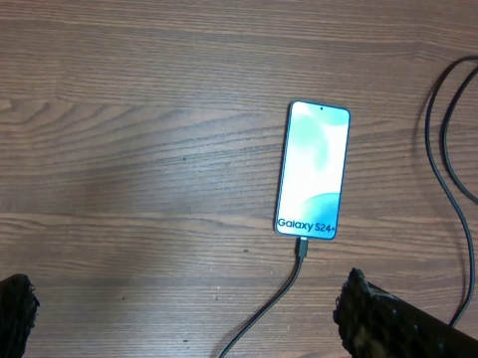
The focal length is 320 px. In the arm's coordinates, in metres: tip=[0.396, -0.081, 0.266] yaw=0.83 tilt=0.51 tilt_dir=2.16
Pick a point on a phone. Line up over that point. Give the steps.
Phone: at (318, 125)
Going straight down, the gripper lands at: (158, 218)
Offset right in the picture: about 0.186 m
Offset up in the picture: about 0.111 m
Picture right, in the arm's axes = (cos(yaw), sin(yaw)) = (cos(0.83), sin(0.83)) = (0.675, 0.738)
Picture up, in the arm's axes = (-sin(yaw), cos(yaw)) = (-0.738, 0.675)
Move = offset right * picture right + offset up * picture up = 0.186 * (0.675, 0.738) + 0.111 * (-0.738, 0.675) = (0.044, 0.212) m
New position = tip + move = (0.396, -0.081) + (0.044, 0.212) = (0.440, 0.131) m
Length of the move = sqrt(0.044^2 + 0.212^2) = 0.217 m
Lined up before moving (within 0.02 m)? 0.217 >= 0.02, so no
